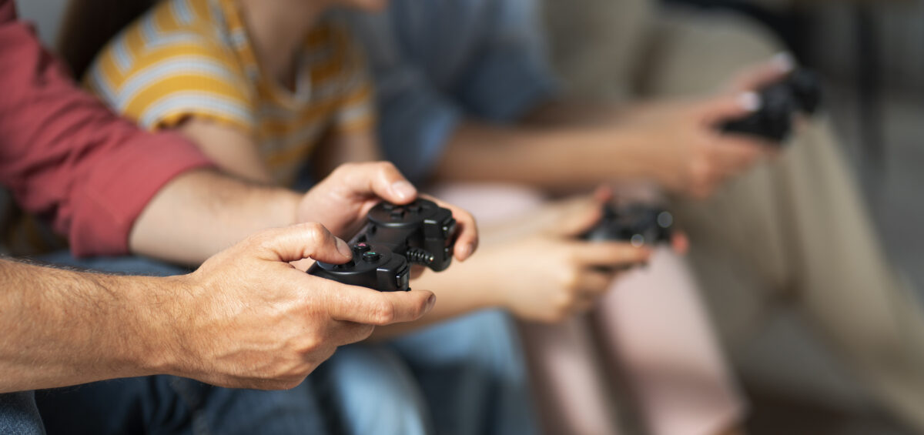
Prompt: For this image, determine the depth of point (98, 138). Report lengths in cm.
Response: I'd estimate 117 cm.

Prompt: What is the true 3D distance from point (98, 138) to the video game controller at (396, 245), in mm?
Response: The distance is about 360 mm.

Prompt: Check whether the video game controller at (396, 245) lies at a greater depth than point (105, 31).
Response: No.

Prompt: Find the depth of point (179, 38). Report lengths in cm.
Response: It's roughly 129 cm from the lens.

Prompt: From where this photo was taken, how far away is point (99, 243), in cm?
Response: The camera is 118 cm from point (99, 243).

